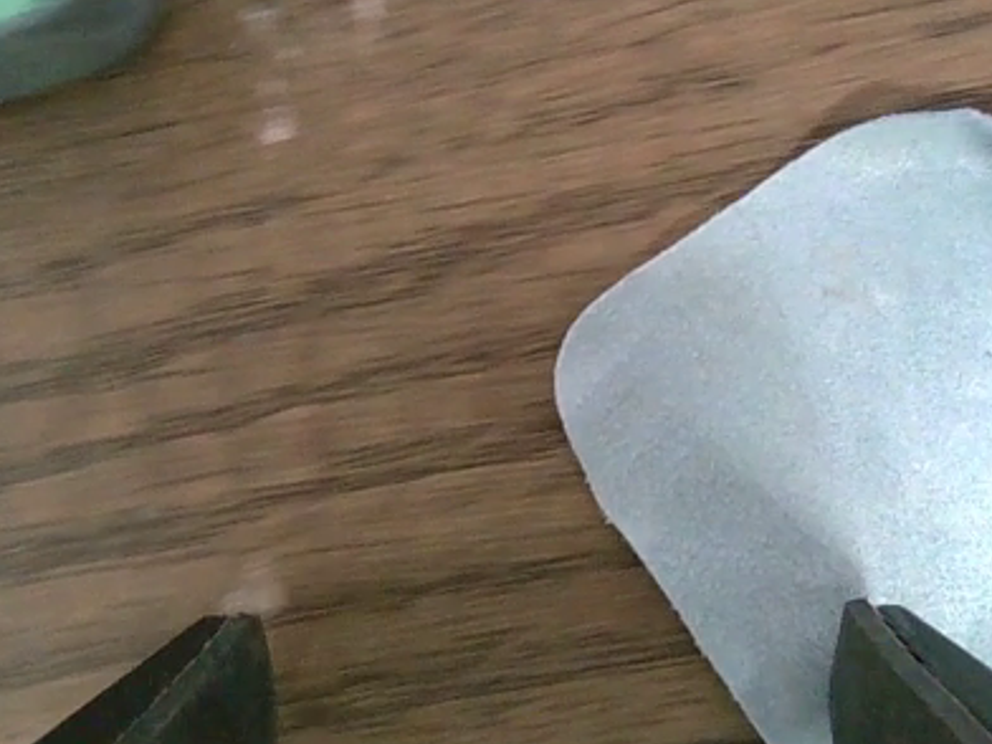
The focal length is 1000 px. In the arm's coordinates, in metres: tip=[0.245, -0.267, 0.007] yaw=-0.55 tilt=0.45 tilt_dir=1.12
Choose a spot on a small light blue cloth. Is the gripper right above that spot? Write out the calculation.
Small light blue cloth: at (988, 375)
Going straight down, the gripper lands at: (555, 657)
Offset right in the image ≈ 0.042 m
Offset up in the image ≈ 0.028 m
Image right, in the arm's axes = (cos(yaw), sin(yaw)) = (cos(-0.55), sin(-0.55)) = (0.853, -0.523)
Image up, in the arm's axes = (-sin(yaw), cos(yaw)) = (0.523, 0.853)
Move = offset right × image right + offset up × image up = 0.042 × (0.853, -0.523) + 0.028 × (0.523, 0.853) = (0.050, 0.002) m
Goal = tip + move = (0.245, -0.267) + (0.050, 0.002) = (0.295, -0.265) m
Length of the move = √(0.050² + 0.002²) = 0.050 m
Lined up (within 0.02 m)? 0.050 ≥ 0.02, so no
